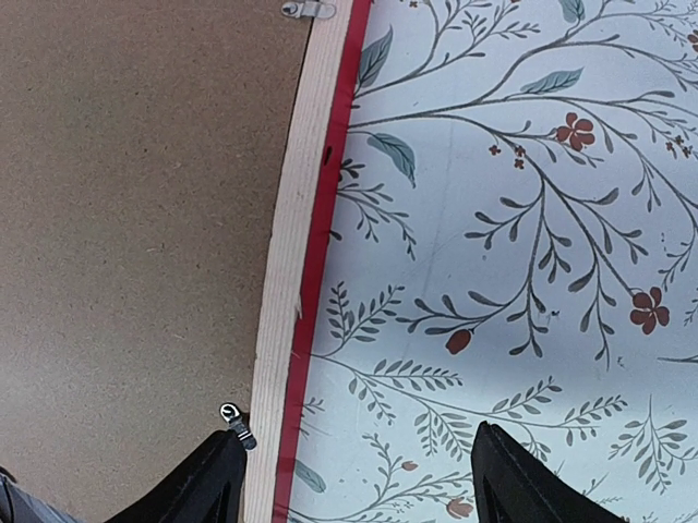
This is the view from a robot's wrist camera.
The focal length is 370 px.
Along the camera's viewing axis, the surface at x=220, y=61 is 150 millimetres out.
The z-distance from the camera to the surface at x=508, y=36 is 127 millimetres.
Going straight from the surface at x=157, y=393 to the surface at x=220, y=61 covers 167 millimetres.
